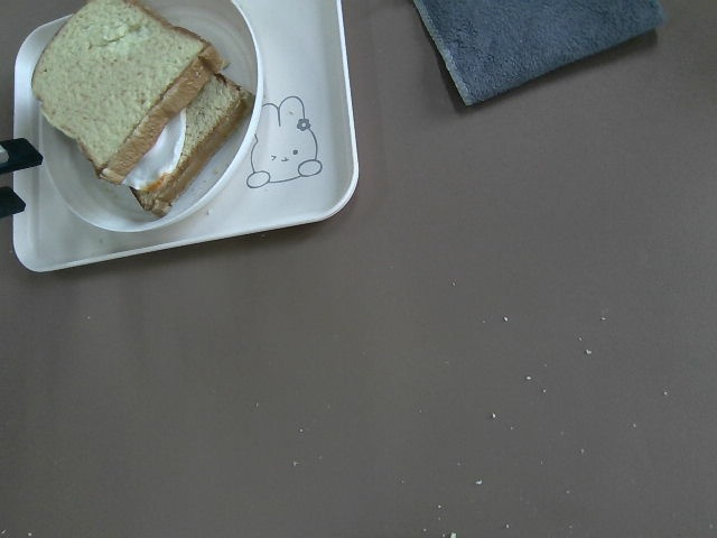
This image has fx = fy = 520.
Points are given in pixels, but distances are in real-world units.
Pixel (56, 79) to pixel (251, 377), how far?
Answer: 26.8 centimetres
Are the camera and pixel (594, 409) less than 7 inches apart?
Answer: No.
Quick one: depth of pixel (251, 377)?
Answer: That's 36.8 centimetres.
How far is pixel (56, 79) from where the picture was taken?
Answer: Roughly 38.9 centimetres.
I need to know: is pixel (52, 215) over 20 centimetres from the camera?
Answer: Yes.
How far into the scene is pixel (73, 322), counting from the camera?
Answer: I'd estimate 42.4 centimetres.
